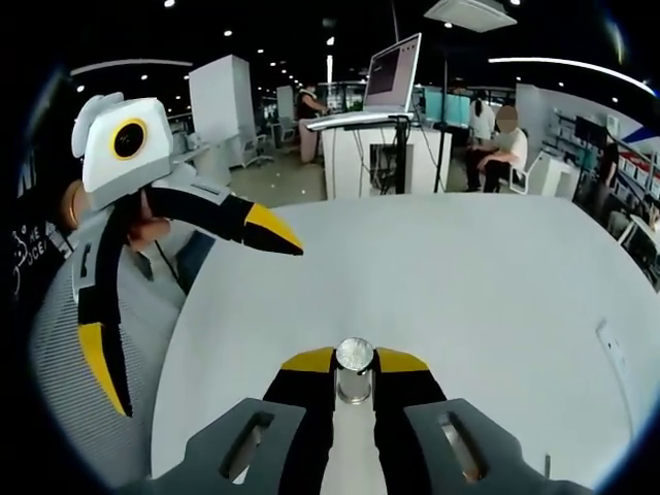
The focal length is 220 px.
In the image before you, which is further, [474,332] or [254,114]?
[254,114]

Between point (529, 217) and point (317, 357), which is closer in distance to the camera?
point (317, 357)

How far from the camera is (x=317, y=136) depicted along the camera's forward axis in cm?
315.8

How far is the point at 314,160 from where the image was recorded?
11.636 feet

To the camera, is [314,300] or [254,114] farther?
[254,114]

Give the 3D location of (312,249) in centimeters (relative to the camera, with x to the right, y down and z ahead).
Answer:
(-4.5, -0.5, 32.1)

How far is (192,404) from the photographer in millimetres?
133

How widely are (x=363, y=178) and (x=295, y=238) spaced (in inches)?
72.61

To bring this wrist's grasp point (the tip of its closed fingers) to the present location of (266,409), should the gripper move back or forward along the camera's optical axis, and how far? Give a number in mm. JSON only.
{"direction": "back", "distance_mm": 74}

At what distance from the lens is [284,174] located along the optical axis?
127.95 inches

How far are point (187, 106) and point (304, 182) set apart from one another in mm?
3243

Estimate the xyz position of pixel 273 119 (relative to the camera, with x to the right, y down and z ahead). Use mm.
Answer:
(-1534, -2928, 4002)

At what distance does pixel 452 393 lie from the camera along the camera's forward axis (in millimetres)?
144

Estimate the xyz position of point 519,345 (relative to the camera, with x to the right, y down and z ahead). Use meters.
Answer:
(0.191, 0.102, 0.164)

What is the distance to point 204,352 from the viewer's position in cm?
18.3

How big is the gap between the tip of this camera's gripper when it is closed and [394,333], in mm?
92

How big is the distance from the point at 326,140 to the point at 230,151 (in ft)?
8.555

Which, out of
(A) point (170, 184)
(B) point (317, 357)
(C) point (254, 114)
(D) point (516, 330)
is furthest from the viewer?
(C) point (254, 114)

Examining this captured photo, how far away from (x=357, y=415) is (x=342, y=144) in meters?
1.856

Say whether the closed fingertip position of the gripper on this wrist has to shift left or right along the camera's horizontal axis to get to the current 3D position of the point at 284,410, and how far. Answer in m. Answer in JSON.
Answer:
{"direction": "left", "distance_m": 0.022}

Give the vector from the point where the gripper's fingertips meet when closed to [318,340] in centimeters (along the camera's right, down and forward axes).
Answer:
(-2.9, 2.5, 7.6)

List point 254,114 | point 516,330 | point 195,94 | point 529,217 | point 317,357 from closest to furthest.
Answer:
point 317,357 → point 516,330 → point 529,217 → point 195,94 → point 254,114

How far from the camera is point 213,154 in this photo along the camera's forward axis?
259.2 cm

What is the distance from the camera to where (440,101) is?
4.140 ft

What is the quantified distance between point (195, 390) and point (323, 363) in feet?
0.557

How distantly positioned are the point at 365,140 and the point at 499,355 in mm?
1822

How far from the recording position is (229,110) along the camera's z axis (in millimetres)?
2761
